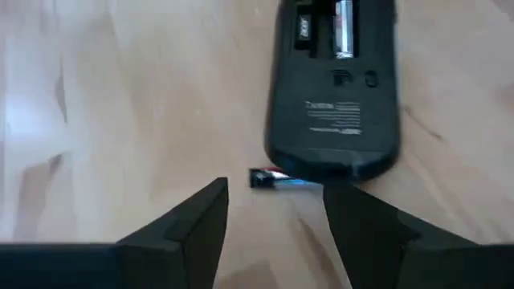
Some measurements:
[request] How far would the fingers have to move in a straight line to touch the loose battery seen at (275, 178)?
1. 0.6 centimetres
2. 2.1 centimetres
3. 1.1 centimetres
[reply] 2
